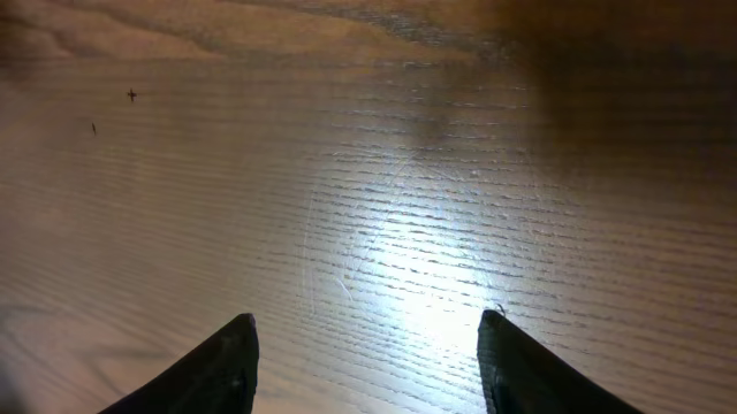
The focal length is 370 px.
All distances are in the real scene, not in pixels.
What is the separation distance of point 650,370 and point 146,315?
0.26 metres

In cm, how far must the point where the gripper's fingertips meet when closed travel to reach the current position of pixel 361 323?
8.1

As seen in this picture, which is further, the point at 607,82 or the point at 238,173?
the point at 238,173

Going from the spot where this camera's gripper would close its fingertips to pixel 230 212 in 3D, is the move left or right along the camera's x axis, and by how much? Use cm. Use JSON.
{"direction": "left", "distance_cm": 6.5}

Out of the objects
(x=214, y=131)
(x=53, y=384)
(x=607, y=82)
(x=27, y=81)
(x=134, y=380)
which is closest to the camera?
(x=607, y=82)

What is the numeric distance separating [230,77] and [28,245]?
22.3cm

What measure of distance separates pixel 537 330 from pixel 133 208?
210mm

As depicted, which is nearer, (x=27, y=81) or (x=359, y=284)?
(x=359, y=284)

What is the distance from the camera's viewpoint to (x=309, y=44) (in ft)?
0.46

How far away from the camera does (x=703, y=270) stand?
11.7 centimetres

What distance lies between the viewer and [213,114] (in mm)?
166

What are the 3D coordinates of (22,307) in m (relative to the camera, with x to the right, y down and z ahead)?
(-0.271, 0.081, 0.293)

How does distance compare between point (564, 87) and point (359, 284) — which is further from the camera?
point (359, 284)

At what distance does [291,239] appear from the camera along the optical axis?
172mm

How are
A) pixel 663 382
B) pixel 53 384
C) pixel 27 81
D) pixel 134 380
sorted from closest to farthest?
pixel 663 382 → pixel 27 81 → pixel 134 380 → pixel 53 384

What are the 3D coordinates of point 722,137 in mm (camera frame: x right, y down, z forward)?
(101, -19, 105)

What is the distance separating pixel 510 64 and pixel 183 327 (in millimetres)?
222

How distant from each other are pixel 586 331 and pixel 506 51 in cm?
10.4

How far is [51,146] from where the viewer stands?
21.5cm

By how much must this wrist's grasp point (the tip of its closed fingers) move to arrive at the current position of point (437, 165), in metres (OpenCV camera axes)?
(0.026, -0.050, 0.042)

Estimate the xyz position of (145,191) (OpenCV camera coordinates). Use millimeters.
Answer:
(-117, -7, 198)

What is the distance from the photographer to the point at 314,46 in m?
0.14

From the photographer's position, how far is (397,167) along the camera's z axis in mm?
143

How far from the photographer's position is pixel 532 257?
13.5 centimetres

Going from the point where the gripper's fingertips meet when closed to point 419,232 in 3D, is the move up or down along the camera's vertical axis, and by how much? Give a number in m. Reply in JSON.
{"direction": "up", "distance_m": 0.024}

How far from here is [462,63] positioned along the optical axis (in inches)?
4.85

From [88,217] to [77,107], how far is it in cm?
6.8
